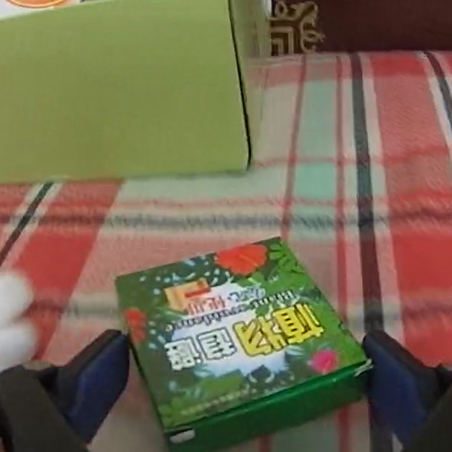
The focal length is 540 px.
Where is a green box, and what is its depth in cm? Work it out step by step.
Pixel: (243, 350)
Opposite edges: (141, 371), (334, 311)
Size in the image = √((334 - 141)² + (371 - 311)²) = 202 px
Actual size ≈ 5.1 cm
Distance from the camera = focal length · actual size / size in the image = 540 · 5.1 / 202 = 13.6 cm
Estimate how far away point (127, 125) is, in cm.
23.3
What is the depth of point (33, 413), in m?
0.07
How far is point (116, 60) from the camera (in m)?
0.21
